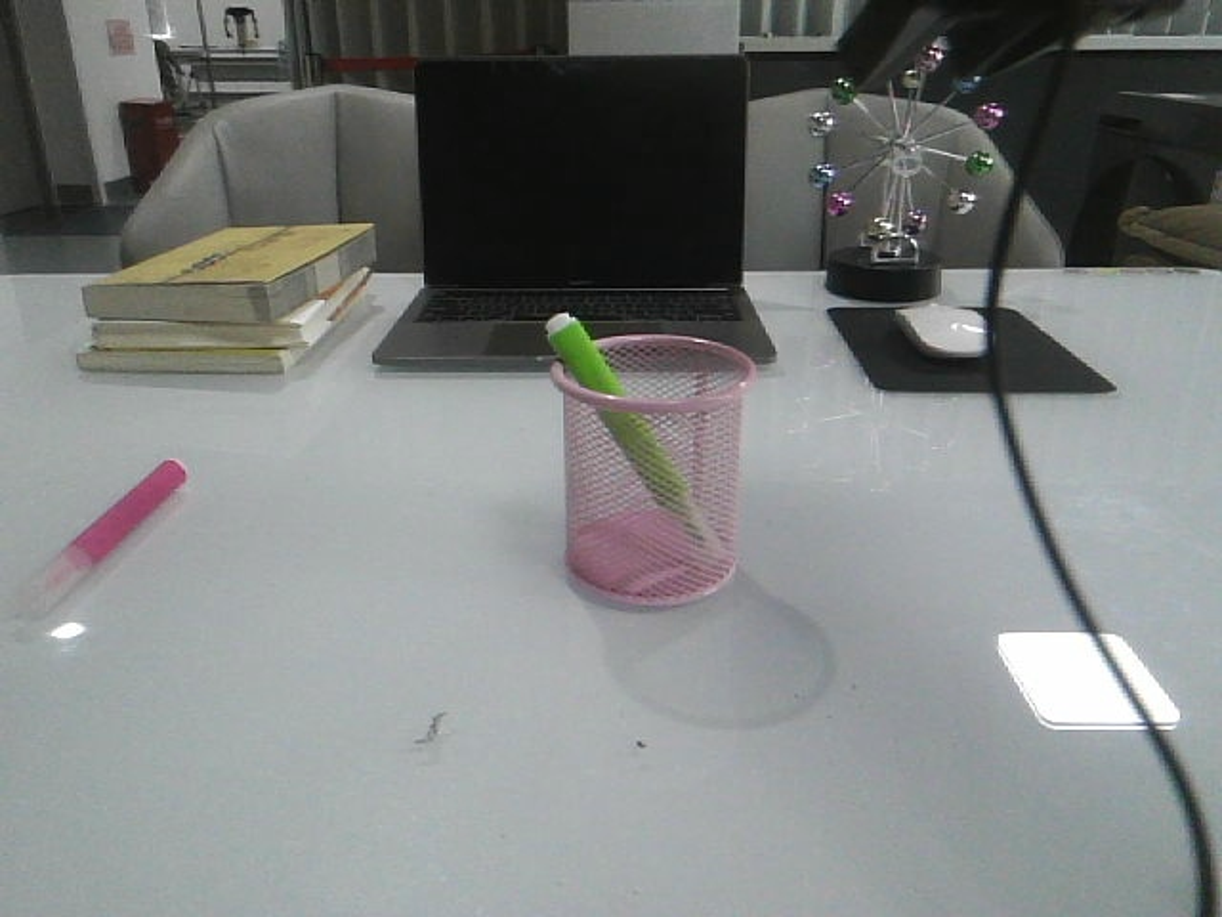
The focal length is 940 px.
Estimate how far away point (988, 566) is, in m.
0.44
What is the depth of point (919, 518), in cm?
49.1
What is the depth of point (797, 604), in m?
0.42
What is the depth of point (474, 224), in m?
0.88
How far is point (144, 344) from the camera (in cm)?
69.8
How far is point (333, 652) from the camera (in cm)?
38.7
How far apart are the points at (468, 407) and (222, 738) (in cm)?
32.2
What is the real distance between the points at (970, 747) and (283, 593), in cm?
29.5
